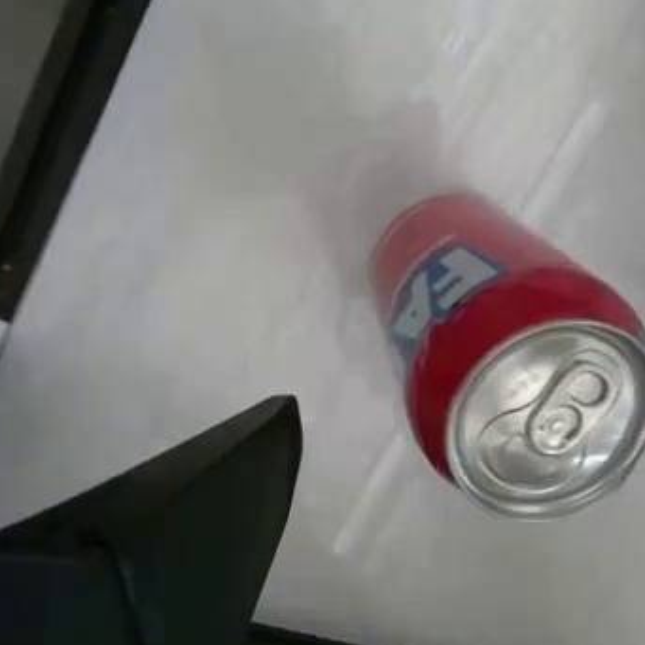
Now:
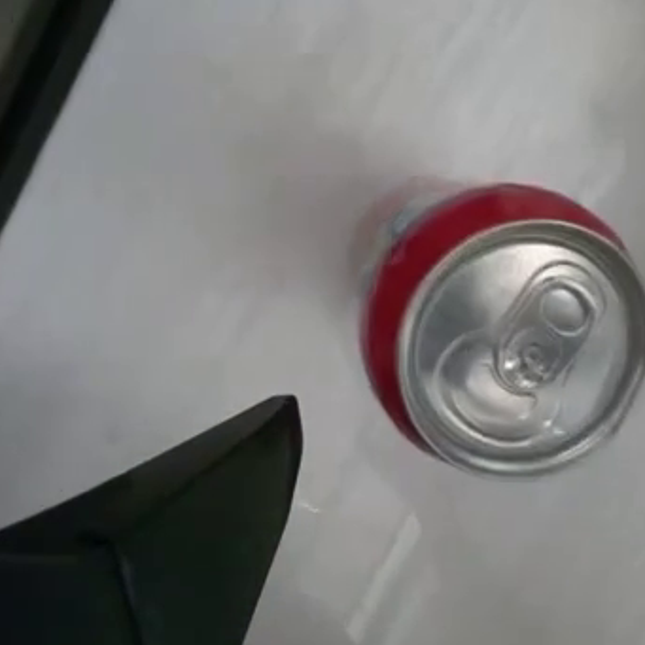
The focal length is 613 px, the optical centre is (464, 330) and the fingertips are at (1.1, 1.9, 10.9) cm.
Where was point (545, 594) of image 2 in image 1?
[536, 550]
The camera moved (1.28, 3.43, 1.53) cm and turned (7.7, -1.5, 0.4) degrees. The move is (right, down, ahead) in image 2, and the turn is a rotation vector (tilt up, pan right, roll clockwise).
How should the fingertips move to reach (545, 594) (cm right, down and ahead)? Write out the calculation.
Match in image 1: (536, 550)
Lens distortion: small
Without the rotation = (536, 550) rotated by (-7.7, 1.5, -0.4) degrees = (559, 649)
Parallax in y = 649 - 594 = 55 px
Pixels from centre = 649 - 330 = 319 px
Depth = (focal length * move down - pixels from centre * move ahead) / parallax = (613 * 3.43 - 319 * 1.53) / 55 = (2102.59 - 488.07) / 55 = 1614.52 / 55 = 29.4 cm
Right of the camera = (x - centre x) * depth / focal length = (545 - 464) * 29.4 / 613 = 3.9 cm
Down from the camera = (y - centre y) * depth / focal length = (594 - 330) * 29.4 / 613 = 12.7 cm
From the fingertips = (right, down, depth) - fingertips = (3.9, 12.7, 29.4) - (1.1, 1.9, 10.9) = (2.8, 10.8, 18.5) cm
Between the fingers? no
